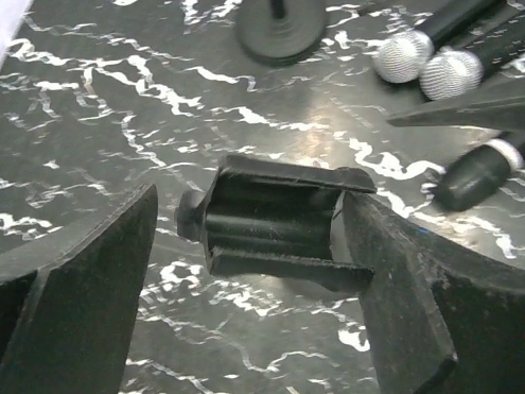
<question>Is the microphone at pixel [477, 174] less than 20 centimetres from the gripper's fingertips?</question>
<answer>no</answer>
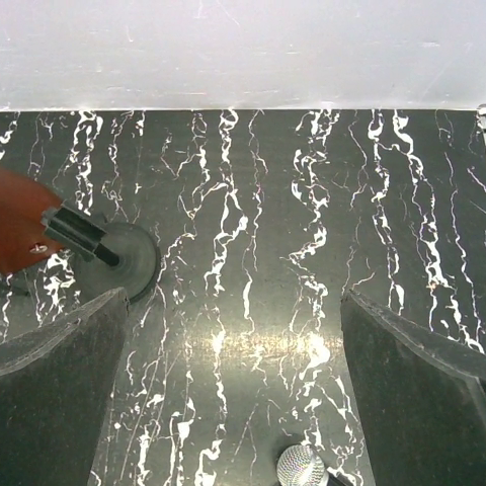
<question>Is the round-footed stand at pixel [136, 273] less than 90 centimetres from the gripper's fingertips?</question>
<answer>yes</answer>
